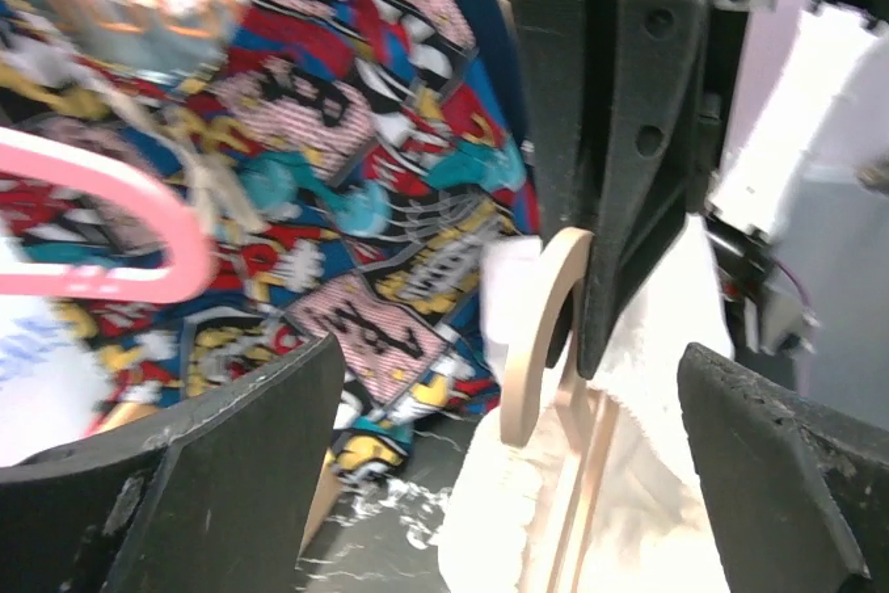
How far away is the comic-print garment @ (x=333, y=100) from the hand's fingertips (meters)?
0.323 m

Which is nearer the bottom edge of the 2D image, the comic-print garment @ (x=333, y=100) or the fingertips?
the fingertips

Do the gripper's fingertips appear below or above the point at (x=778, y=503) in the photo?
above

